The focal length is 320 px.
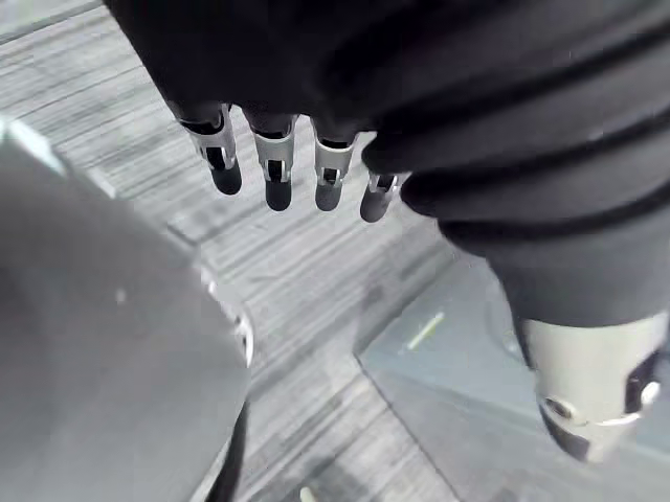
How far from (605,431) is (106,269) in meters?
0.192

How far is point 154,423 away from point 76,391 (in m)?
0.045

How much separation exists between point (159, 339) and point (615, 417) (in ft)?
0.608

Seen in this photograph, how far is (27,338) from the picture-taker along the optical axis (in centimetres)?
10.7

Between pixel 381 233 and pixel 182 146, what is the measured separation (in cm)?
42.2

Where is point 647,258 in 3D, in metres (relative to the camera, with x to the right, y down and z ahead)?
(0.060, 0.000, 0.062)

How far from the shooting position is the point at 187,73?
0.252 feet

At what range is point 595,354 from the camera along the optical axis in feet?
0.314

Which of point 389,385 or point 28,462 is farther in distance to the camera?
point 389,385

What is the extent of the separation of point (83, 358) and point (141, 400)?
0.036 meters

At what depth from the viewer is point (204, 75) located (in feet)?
0.251

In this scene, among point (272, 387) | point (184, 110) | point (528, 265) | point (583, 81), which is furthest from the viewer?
point (272, 387)

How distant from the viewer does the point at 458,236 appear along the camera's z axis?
79mm

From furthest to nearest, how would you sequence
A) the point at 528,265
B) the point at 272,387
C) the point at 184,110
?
1. the point at 272,387
2. the point at 184,110
3. the point at 528,265

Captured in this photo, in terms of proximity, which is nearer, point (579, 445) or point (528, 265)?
point (528, 265)

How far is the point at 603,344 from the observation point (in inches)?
3.60

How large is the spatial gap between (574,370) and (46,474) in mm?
179

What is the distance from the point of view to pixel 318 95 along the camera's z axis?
0.228 feet

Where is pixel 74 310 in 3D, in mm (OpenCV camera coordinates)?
(-105, 19, 125)

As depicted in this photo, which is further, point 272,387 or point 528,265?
point 272,387

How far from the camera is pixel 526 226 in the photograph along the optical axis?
6.5 centimetres

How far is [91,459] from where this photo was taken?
0.394 feet

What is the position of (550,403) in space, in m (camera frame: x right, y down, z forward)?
(0.060, 0.041, 0.092)
